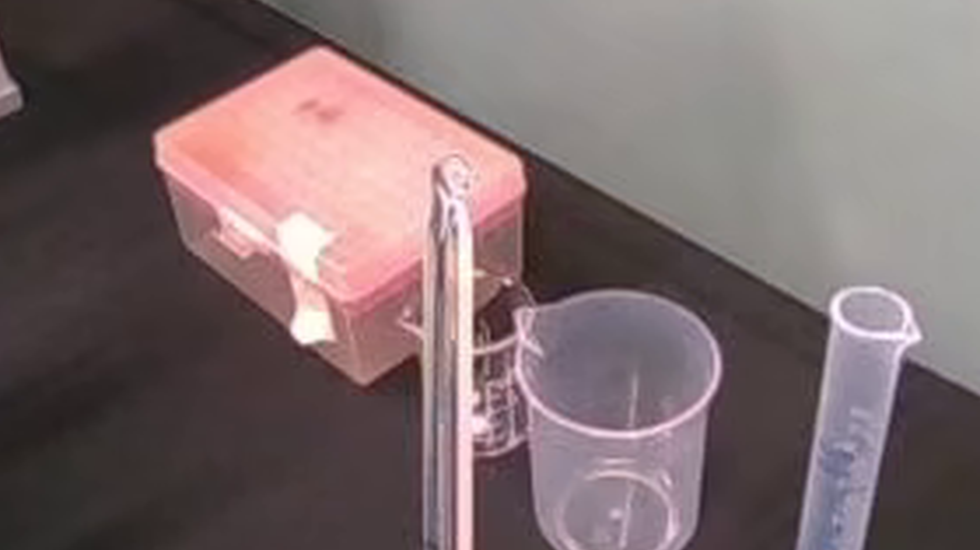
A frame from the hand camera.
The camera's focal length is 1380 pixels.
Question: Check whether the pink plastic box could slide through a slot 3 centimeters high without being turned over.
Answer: Nope.

